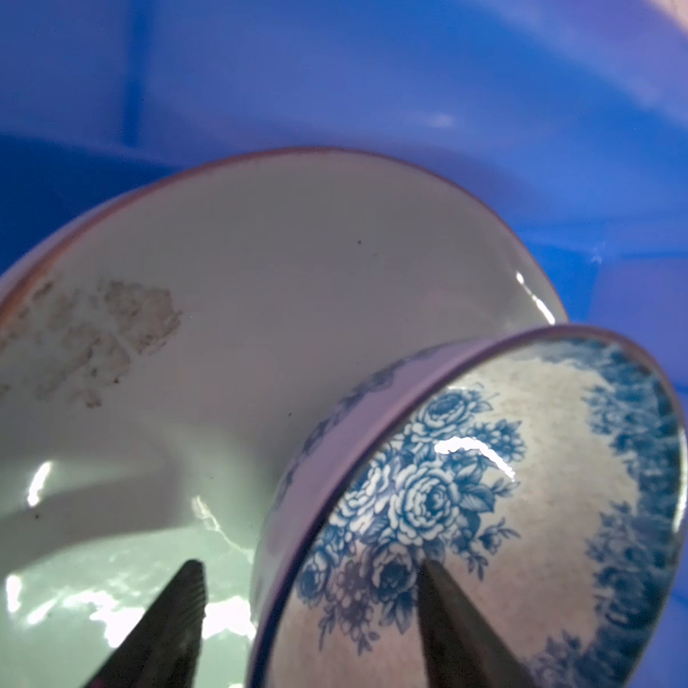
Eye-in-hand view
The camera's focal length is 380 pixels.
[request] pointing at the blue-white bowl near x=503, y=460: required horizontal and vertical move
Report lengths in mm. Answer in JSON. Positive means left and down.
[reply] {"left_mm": -62, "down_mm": -6}
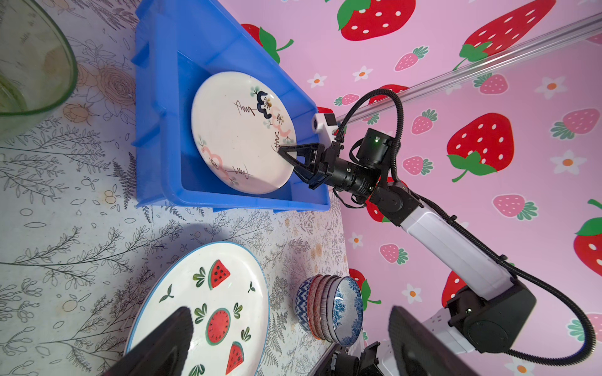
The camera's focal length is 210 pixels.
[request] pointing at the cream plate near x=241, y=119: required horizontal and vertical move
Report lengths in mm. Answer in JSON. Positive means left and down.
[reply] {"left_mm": 86, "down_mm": -35}
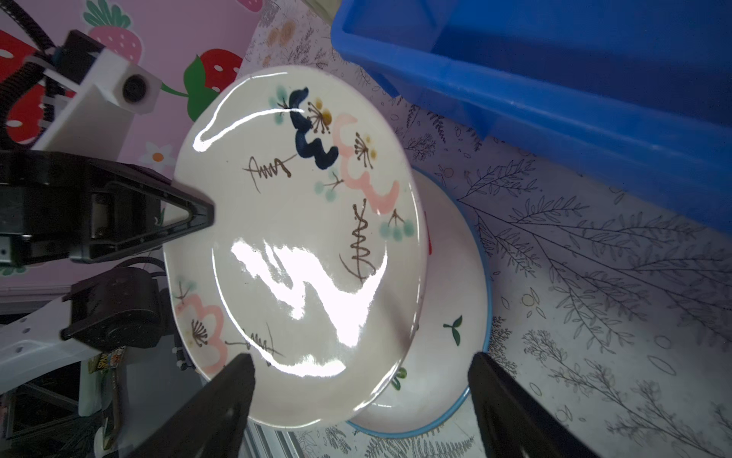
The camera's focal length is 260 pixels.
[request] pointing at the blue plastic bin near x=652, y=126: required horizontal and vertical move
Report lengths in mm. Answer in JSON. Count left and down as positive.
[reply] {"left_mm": -94, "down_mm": -76}
